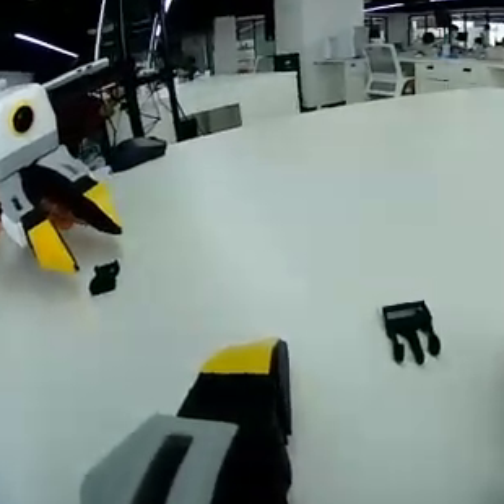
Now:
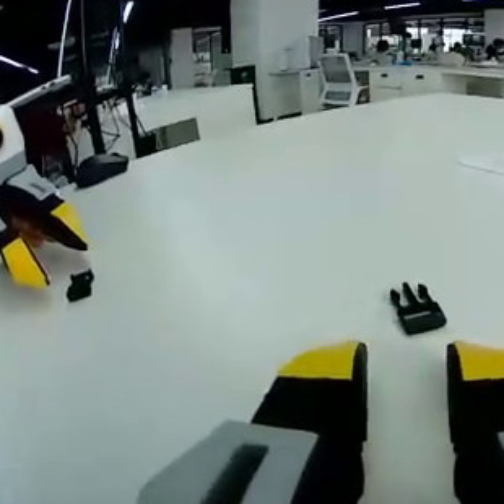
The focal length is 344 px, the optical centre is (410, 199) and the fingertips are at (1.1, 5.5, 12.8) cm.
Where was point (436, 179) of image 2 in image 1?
[490, 178]
